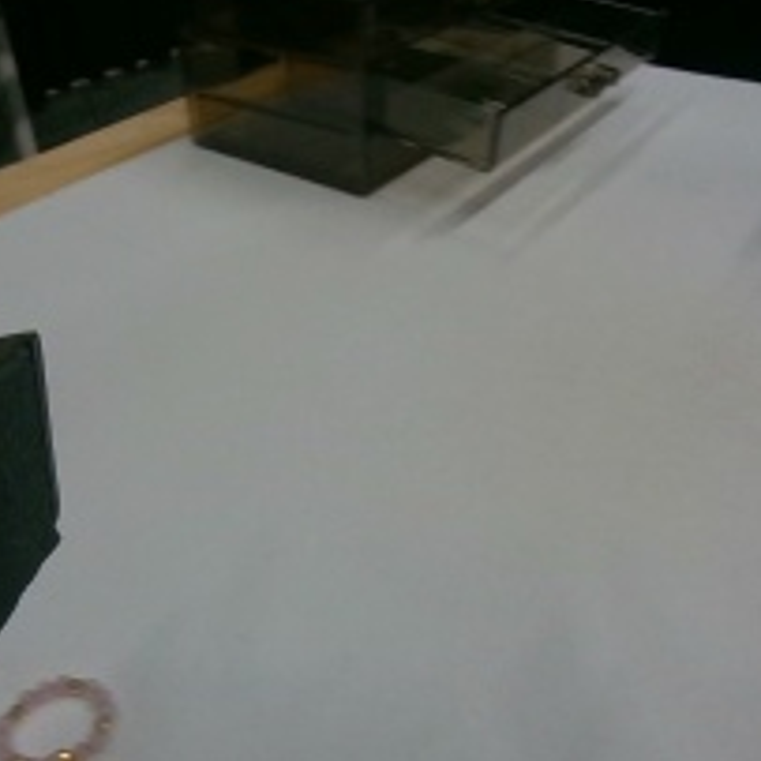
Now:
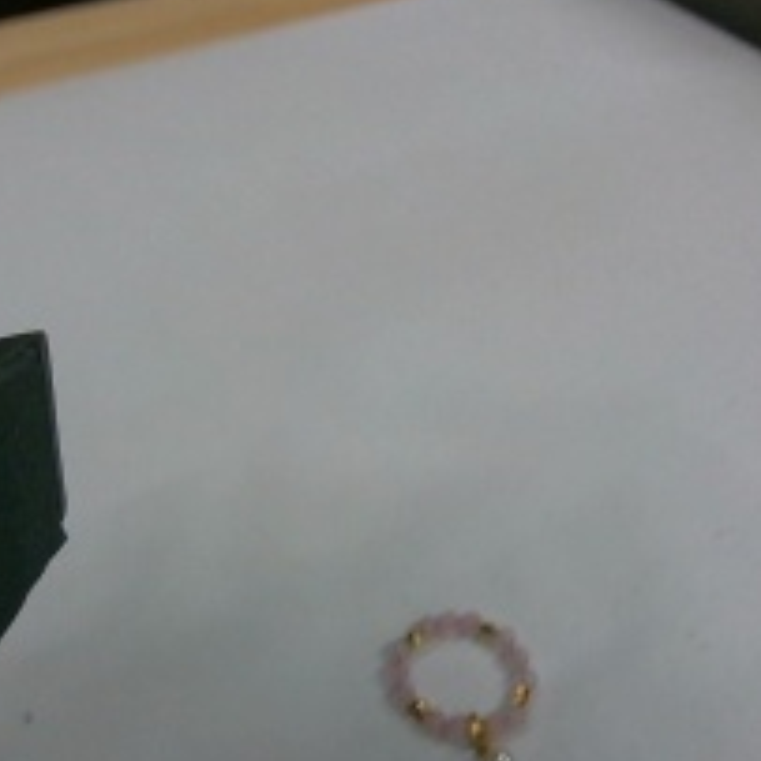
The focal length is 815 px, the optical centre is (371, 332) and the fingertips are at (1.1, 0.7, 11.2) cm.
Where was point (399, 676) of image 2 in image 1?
[3, 742]
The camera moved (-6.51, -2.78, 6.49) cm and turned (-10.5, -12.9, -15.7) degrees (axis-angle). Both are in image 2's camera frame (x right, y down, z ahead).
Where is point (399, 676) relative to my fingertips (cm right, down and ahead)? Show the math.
Same point in image 1: (3, 742)
Lens distortion: small
With the camera's turn undone = (3, 742) rotated by (10.5, 12.9, 15.7) degrees = (156, 472)
Shift in x = 156 − 399 = -243 px
Pixels from centre = 156 − 371 = -215 px
Depth = (focal length × move right − pixels from centre × move ahead) ÷ shift = (815 × (-6.51) − (-215) × 6.49) ÷ (-243) = (-5305.65 − (-1395.35)) ÷ (-243) = -3910.3 ÷ (-243) = 16.1 cm
Right of the camera = (x − centre x) × depth ÷ focal length = (399 − 371) × 16.1 ÷ 815 = 0.6 cm
Down from the camera = (y − centre y) × depth ÷ focal length = (676 − 332) × 16.1 ÷ 815 = 6.8 cm
Offset = (right, down, depth) − fingertips = (0.6, 6.8, 16.1) − (1.1, 0.7, 11.2) = (-0.5, 6.1, 4.9) cm
Between the fingers? no
